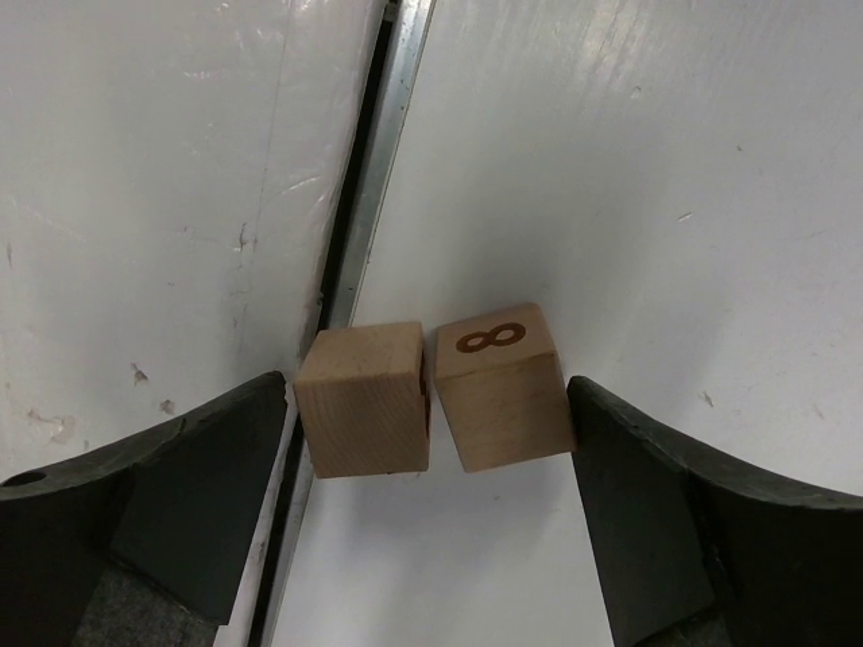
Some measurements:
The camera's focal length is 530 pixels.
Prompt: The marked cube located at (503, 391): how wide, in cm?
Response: 2.9 centimeters

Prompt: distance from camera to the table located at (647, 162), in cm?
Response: 13.2 centimeters

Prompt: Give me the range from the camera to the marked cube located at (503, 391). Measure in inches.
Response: 4.9 inches

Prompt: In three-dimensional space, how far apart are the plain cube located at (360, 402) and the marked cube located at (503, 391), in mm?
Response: 34 millimeters

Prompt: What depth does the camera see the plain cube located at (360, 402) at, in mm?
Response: 127 millimeters

